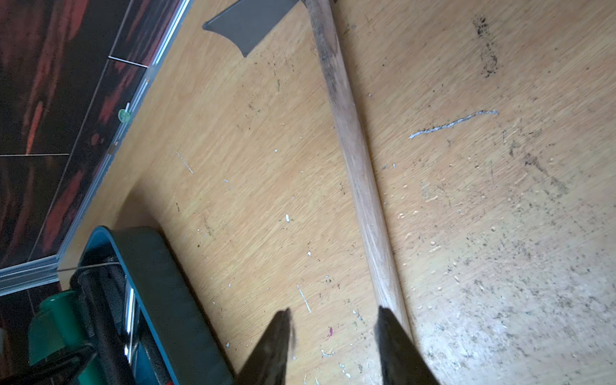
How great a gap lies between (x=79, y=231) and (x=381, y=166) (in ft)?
2.419

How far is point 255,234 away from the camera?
1.014 feet

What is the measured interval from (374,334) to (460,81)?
0.223 meters

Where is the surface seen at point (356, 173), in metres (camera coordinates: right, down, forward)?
(0.044, -0.015, 0.209)

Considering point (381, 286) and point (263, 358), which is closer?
point (263, 358)

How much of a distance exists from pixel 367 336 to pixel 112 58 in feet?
1.691

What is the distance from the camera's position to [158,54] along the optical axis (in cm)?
39.4

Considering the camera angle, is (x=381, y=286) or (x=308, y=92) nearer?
(x=381, y=286)

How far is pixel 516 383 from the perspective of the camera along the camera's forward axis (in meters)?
0.175

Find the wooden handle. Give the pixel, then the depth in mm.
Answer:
[355,151], 208 mm

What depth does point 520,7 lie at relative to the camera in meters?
0.156

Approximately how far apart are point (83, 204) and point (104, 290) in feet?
0.981

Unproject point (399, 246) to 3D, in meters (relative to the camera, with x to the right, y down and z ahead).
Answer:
(0.084, 0.045, 0.214)

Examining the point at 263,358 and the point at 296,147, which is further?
the point at 296,147

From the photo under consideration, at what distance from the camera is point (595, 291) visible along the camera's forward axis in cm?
14.7

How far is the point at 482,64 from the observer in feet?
0.558

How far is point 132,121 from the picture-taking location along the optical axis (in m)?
0.452

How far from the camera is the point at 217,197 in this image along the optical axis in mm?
345
